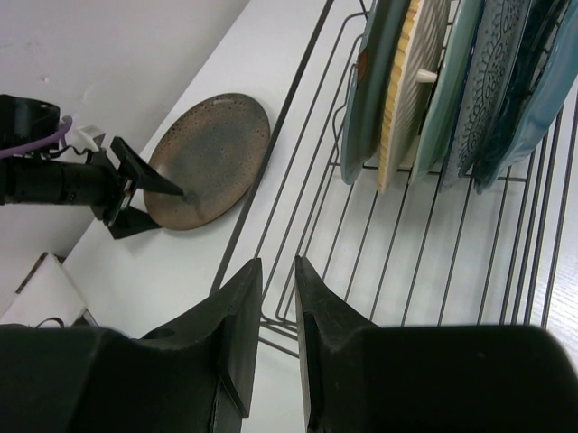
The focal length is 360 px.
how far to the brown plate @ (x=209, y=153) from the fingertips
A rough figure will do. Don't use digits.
Forty-five centimetres

